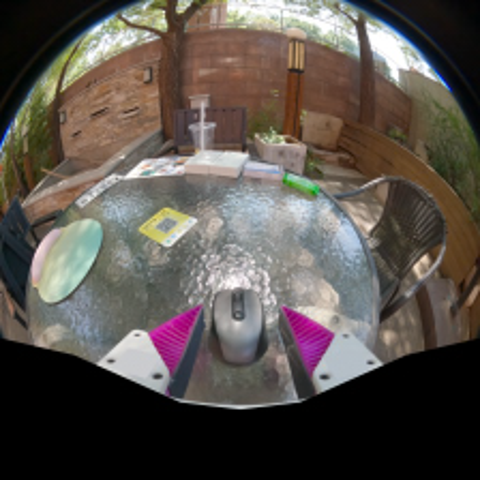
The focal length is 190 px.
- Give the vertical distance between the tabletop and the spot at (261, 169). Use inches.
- Approximately 1 in
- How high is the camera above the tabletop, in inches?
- Approximately 8 in
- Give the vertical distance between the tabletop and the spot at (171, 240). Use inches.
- Approximately 0 in
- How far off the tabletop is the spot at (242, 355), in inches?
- Approximately 1 in
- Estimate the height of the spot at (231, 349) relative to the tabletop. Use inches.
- Approximately 1 in
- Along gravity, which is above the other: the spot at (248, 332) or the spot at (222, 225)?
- The spot at (248, 332)
